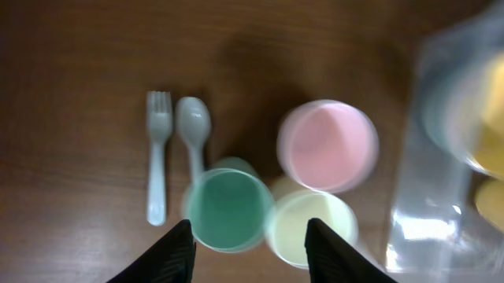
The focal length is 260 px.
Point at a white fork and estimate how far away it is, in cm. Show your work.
Position in the image: (160, 121)
Edges: (159, 225), (160, 91)
Apparent span = sqrt((160 - 159)**2 + (225 - 91)**2) = 134 px
Physical span ~ 15.9 cm
Depth = focal length * physical span / apparent span = 260 * 15.9 / 134 = 30.9 cm
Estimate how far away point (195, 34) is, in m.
0.272
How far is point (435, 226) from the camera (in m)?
0.324
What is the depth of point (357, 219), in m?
0.320
